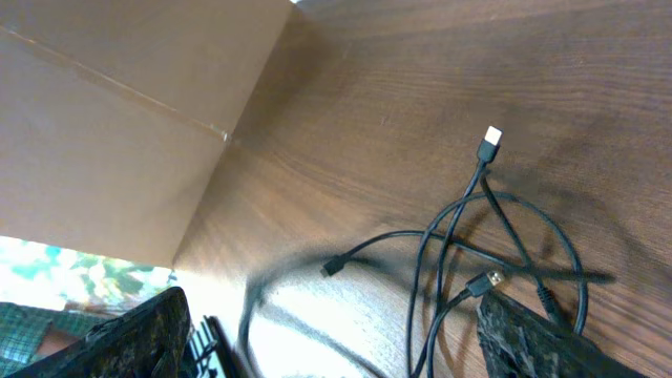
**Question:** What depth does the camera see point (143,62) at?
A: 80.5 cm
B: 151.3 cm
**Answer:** A

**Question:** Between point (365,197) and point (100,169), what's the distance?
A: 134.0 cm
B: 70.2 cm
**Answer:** B

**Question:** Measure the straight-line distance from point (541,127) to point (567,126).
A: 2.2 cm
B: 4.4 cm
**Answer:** A

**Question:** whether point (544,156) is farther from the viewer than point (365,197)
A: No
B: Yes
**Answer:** A

